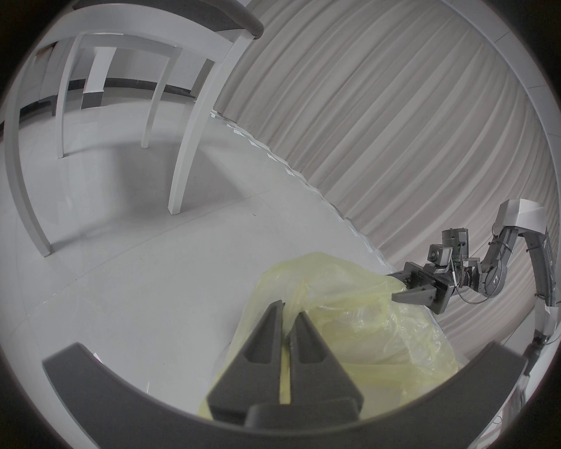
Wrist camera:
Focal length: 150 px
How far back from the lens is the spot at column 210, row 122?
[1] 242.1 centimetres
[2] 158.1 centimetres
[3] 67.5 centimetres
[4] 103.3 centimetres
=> 4
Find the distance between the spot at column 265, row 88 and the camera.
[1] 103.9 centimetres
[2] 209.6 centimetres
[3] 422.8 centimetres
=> 1
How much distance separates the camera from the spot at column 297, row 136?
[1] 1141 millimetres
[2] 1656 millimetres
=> 1
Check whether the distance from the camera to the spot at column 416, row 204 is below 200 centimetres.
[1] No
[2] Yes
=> 2
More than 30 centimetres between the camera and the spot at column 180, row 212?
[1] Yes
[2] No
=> 1
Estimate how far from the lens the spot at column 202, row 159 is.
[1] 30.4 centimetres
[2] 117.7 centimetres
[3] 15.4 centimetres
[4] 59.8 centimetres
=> 4
